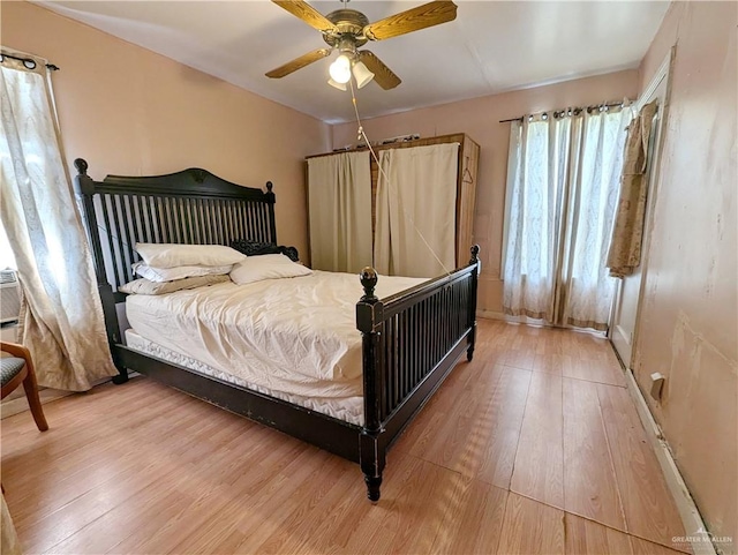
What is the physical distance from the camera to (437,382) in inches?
78.0

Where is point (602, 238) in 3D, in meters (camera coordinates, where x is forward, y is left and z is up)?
(3.00, -2.23, 0.37)

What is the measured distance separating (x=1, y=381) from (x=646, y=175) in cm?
400

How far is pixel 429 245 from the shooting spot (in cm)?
338

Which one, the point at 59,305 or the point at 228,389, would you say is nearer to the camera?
the point at 228,389

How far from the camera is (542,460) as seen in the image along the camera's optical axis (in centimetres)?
154

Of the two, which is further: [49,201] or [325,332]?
[49,201]

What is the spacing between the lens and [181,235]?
2729 millimetres

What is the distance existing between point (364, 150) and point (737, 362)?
131 inches

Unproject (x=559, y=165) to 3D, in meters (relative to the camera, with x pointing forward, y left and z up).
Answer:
(3.12, -1.90, 1.11)

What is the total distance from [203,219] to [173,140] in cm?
69

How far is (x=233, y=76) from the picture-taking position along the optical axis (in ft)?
9.68

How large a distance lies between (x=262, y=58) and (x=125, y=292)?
7.07ft

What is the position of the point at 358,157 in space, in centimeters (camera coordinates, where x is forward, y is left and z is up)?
(358, 12, 137)

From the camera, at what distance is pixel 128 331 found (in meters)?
2.31

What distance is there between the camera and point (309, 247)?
164 inches

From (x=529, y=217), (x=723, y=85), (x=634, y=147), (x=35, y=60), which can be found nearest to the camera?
(x=723, y=85)

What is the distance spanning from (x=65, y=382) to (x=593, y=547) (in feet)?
10.0

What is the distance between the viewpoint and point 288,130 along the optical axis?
3742 millimetres

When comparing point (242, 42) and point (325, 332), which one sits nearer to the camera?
point (325, 332)

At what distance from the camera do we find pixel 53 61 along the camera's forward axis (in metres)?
2.03

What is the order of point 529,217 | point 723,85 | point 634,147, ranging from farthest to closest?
1. point 529,217
2. point 634,147
3. point 723,85

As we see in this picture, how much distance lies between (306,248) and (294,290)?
200cm
